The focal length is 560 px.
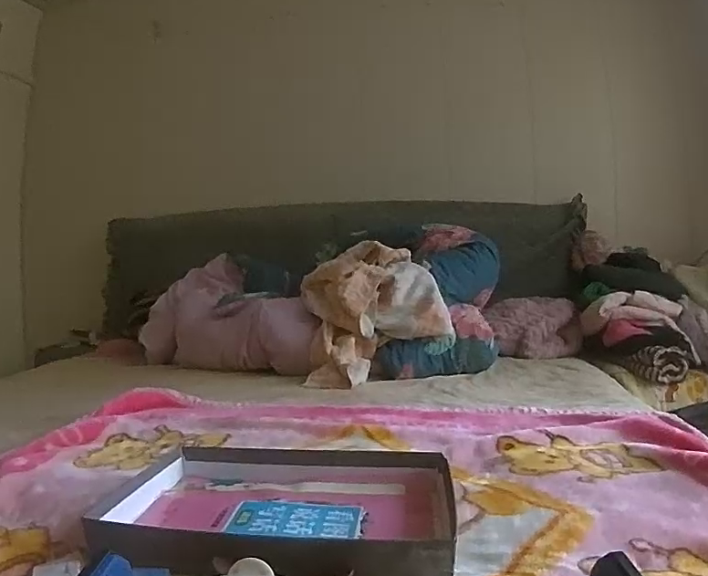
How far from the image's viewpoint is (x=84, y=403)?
1.145 metres

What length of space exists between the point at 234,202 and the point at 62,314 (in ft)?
3.747

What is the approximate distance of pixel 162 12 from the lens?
8.959ft

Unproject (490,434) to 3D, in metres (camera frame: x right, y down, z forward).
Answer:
(0.204, 0.214, 0.795)

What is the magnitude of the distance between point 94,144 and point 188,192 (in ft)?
2.241

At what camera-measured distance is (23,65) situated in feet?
9.094

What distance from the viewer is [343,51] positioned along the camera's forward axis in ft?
8.439

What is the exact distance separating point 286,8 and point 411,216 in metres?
1.308

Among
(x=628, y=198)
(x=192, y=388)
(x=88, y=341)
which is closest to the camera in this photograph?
(x=192, y=388)

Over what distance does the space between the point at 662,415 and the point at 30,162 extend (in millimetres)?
3267

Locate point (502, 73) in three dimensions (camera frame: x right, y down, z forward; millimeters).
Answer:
(679, -1037, 2454)

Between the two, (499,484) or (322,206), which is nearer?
(499,484)

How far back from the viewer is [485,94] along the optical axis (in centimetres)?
246.2

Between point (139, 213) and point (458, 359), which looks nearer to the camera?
point (458, 359)

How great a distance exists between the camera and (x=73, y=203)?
108.84 inches

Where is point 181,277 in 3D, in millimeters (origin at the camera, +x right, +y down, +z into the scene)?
(-760, -66, 2405)

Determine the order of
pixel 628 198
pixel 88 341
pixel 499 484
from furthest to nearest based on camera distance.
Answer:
pixel 88 341 → pixel 628 198 → pixel 499 484

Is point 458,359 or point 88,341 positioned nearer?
point 458,359

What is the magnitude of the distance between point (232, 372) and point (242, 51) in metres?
1.840

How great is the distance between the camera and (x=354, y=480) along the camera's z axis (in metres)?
0.579

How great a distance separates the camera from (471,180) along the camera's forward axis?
2.459m

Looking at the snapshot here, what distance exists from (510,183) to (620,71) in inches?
33.24

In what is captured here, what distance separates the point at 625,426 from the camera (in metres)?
0.775
